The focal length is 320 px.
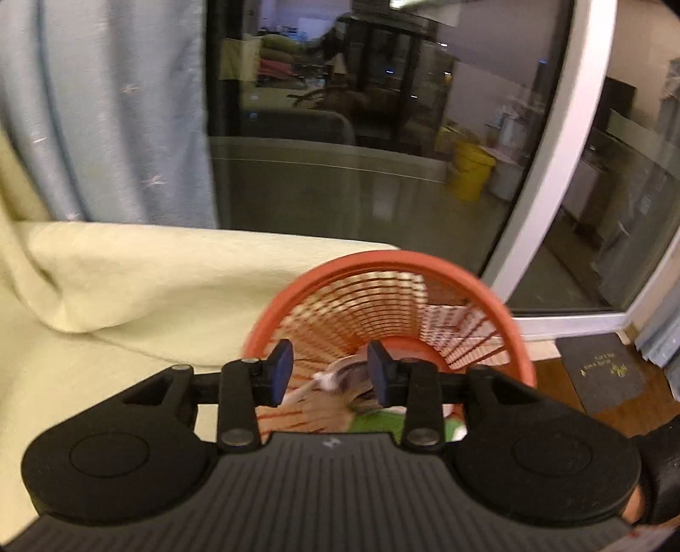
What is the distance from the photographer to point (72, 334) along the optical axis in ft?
1.060

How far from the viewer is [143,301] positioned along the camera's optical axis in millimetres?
290

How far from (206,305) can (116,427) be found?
0.268 metres

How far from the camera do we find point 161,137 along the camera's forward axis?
349 mm

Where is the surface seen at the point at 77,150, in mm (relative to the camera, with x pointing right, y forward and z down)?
(-286, 240, -130)

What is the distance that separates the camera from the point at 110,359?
12.65 inches

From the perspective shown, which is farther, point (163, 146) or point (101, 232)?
point (163, 146)

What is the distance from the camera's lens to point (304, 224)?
0.826 metres

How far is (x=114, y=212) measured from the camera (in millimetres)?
318

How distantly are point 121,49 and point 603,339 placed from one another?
170.3 centimetres

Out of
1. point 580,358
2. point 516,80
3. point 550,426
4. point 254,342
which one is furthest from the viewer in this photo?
point 580,358

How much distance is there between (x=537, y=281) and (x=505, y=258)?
43.9 cm

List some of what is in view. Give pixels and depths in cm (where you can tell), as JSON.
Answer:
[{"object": "orange basket", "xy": [468, 278]}, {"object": "glass door", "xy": [361, 128]}, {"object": "blue curtain", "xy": [106, 106], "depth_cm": 24.8}]

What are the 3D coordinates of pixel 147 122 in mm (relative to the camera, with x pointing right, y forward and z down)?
(-237, 313, -183)

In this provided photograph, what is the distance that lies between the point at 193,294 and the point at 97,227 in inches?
5.35

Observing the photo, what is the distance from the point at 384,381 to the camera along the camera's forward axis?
9.8 centimetres

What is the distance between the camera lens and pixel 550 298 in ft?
3.539

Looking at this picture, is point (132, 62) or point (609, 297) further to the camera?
point (609, 297)
